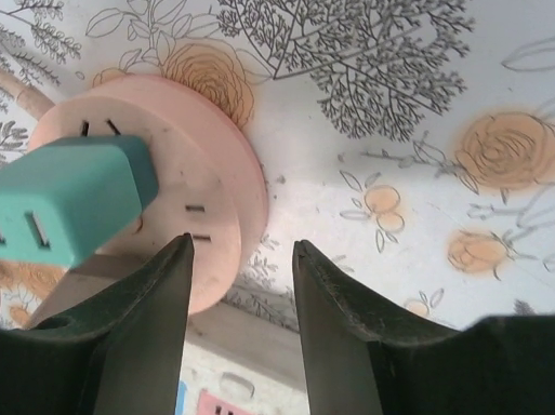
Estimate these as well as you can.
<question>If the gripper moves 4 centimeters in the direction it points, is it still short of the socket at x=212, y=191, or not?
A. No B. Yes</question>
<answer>A</answer>
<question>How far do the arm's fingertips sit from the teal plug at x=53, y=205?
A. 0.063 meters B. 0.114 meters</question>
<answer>A</answer>
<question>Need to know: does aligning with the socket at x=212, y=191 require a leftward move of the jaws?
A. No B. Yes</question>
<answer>B</answer>
